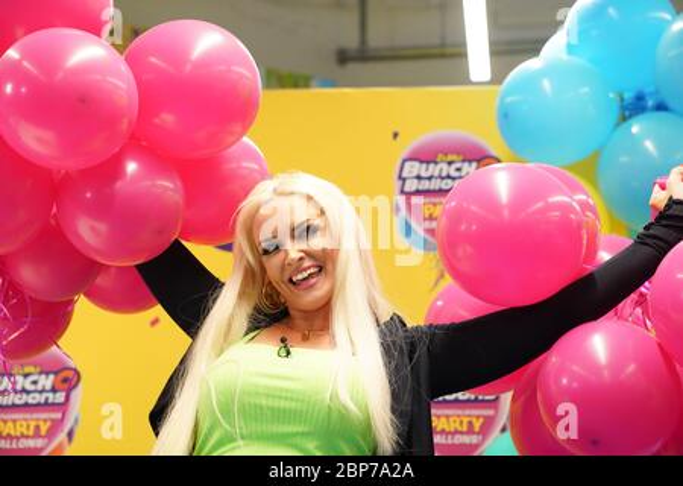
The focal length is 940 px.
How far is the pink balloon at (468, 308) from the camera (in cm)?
181.8
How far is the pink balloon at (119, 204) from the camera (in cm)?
162.0
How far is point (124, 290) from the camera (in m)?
1.915
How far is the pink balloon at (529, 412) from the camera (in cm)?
177.1
